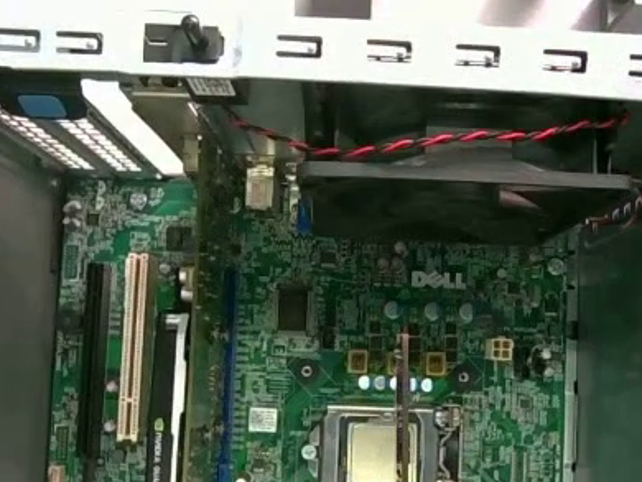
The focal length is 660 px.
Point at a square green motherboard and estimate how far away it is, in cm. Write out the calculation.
Location: (223, 440)
Opposite edges: (51, 424), (561, 439)
Size in pixels = √((561 - 51)² + (439 - 424)²) = 510 px
Real size ≈ 24.2 cm
Distance from the camera = focal length × real size / size in pixels = 660 × 24.2 / 510 = 31.3 cm
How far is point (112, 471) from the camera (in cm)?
30.5
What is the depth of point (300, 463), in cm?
30.9
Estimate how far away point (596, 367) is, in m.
0.299
